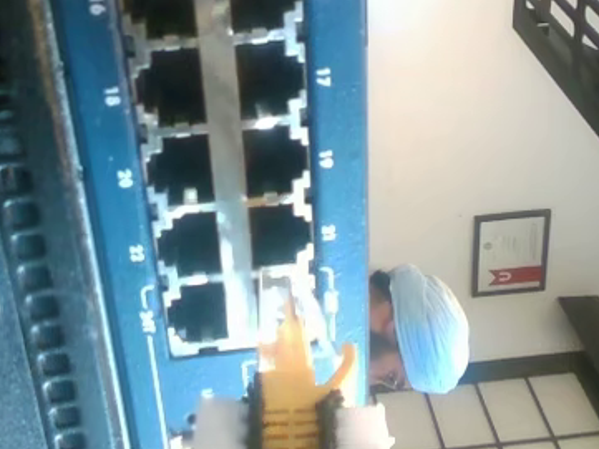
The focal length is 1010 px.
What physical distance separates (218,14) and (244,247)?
0.04 metres

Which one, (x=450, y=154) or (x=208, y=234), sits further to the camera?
(x=450, y=154)

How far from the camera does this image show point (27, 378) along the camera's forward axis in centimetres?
16.1

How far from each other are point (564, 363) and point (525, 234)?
681 mm

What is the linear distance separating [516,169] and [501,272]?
58.6cm

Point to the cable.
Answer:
(286, 433)

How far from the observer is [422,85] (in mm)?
3557

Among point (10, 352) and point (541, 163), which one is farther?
point (541, 163)

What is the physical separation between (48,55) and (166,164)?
0.03 metres

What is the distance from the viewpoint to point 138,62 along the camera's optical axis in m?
0.15

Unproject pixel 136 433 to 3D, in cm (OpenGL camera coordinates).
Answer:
(-3.0, -3.8, -18.5)

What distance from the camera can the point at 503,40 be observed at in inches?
136.98

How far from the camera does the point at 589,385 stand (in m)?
4.37

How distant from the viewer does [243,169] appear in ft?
0.52

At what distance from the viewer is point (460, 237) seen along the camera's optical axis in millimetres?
4033

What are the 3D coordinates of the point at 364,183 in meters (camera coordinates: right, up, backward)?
(0.011, 0.007, -0.164)

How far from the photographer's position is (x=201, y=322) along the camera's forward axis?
0.575 feet

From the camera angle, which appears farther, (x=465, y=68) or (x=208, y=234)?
(x=465, y=68)
